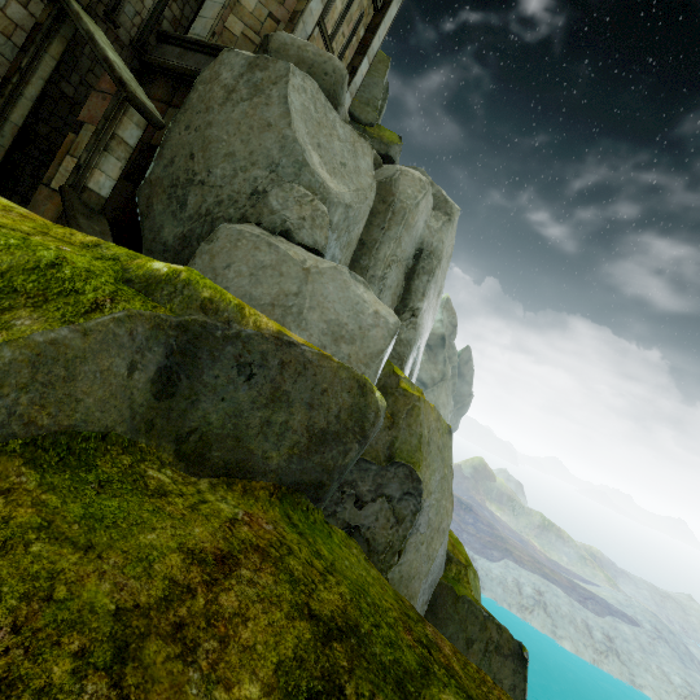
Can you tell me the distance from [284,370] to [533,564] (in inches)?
2449

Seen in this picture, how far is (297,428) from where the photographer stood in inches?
125

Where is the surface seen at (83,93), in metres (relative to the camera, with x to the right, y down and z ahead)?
(-6.66, -6.42, 10.01)

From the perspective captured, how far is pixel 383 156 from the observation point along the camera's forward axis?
19740mm

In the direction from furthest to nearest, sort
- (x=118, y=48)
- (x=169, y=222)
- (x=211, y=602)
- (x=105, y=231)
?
(x=118, y=48) > (x=169, y=222) > (x=105, y=231) > (x=211, y=602)

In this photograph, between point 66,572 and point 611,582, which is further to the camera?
point 611,582

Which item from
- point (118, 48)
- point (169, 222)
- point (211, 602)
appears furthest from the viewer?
point (118, 48)

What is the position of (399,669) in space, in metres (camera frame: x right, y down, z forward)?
(0.26, 1.65, 2.25)

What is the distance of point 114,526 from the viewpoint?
1902 millimetres

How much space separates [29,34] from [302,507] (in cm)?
1140

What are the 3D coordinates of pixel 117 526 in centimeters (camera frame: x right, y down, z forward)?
(-104, 79, 191)

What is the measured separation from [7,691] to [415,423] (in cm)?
1101

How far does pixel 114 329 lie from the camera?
7.55ft

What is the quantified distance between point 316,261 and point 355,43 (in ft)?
42.5

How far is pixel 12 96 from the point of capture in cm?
830

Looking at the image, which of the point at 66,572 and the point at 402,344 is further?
the point at 402,344

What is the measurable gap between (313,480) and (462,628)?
12141mm

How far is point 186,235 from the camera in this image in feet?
29.5

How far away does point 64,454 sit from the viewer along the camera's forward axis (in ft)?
6.81

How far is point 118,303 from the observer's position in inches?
93.1

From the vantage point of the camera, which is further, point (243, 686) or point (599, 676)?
point (599, 676)

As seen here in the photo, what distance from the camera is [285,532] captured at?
9.01ft

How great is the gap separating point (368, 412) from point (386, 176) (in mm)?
11806
